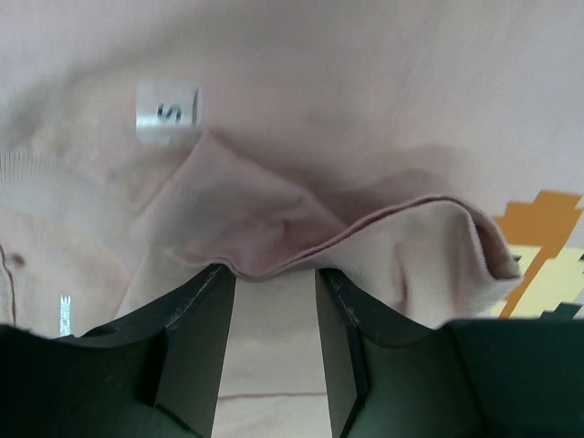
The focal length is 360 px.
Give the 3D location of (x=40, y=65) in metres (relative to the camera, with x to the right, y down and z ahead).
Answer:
(-0.074, -0.048, 0.106)

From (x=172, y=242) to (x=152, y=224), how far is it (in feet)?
0.035

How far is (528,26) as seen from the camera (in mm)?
118

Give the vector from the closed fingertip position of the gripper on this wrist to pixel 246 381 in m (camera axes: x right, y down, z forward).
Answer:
(-0.017, 0.067, 0.041)

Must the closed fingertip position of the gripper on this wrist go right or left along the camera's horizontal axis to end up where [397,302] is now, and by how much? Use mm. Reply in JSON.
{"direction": "right", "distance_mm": 55}

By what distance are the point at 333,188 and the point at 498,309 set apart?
11.9cm

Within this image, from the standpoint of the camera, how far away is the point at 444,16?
0.114m

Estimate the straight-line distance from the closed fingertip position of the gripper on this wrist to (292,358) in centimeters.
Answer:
6.6

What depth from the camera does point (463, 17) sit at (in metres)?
0.114

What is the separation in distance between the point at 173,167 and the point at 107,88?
0.106 feet

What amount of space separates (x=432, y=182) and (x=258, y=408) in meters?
0.155

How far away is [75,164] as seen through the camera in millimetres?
122

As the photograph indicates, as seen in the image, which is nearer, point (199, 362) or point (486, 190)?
point (199, 362)

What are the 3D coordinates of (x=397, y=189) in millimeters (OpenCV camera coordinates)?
(44, -14, 143)

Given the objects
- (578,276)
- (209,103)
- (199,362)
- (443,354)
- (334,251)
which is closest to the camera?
(443,354)

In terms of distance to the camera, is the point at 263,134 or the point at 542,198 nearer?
the point at 263,134

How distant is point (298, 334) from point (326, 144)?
97 millimetres

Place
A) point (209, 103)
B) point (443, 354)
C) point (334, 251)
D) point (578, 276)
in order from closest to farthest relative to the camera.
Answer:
point (443, 354) < point (209, 103) < point (334, 251) < point (578, 276)

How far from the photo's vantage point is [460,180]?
0.145 metres

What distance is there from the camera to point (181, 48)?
0.108 meters

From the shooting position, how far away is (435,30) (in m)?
0.115

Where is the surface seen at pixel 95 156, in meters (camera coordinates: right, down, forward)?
(-0.066, -0.023, 0.121)

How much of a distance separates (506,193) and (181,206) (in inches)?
5.32

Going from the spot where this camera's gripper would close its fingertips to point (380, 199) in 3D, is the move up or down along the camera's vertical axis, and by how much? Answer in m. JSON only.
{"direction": "up", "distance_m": 0.027}

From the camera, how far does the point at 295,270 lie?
0.151 m

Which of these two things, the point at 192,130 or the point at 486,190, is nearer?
the point at 192,130

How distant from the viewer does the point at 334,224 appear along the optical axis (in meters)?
0.143
